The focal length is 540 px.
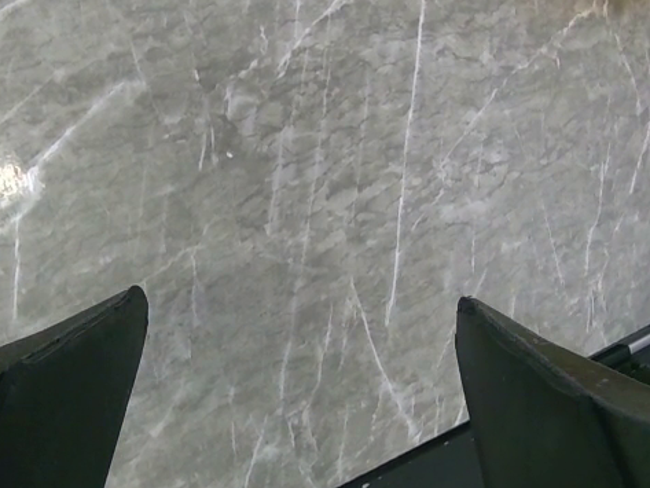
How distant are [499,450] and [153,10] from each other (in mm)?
331

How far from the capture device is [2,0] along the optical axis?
30.3 centimetres

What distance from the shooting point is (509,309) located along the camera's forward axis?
0.472 m

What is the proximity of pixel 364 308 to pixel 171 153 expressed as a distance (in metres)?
0.180

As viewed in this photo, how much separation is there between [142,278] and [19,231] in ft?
0.244

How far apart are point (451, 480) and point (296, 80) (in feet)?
1.116

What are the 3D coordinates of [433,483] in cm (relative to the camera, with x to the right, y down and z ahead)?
(8.8, 19.3, 43.4)

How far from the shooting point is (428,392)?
1.427 feet

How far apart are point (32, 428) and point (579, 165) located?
520 millimetres

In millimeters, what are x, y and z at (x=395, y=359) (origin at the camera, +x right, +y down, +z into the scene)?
(55, 90, 421)

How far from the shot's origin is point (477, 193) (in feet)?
1.495

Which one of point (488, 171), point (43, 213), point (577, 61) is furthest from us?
point (577, 61)

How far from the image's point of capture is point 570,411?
0.081m

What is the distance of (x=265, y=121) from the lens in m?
0.373

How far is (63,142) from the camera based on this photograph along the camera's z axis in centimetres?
31.8

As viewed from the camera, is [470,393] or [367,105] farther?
[367,105]

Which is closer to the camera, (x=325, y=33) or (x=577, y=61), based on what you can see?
(x=325, y=33)

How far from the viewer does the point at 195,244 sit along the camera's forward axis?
35.3cm

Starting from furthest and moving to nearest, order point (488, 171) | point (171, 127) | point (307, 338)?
point (488, 171) > point (307, 338) > point (171, 127)

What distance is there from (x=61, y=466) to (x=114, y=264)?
245 mm

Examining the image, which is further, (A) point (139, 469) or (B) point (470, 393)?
(A) point (139, 469)

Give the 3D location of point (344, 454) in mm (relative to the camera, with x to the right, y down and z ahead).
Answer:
(14, 157, 402)

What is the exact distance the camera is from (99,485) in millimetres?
120
